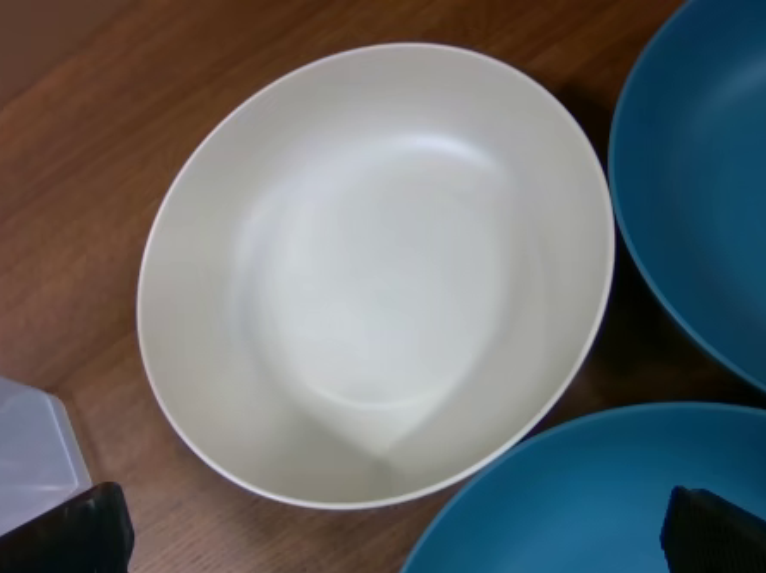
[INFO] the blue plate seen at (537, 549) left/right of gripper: right
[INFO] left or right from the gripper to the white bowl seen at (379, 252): left
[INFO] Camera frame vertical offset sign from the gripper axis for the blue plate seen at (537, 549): down
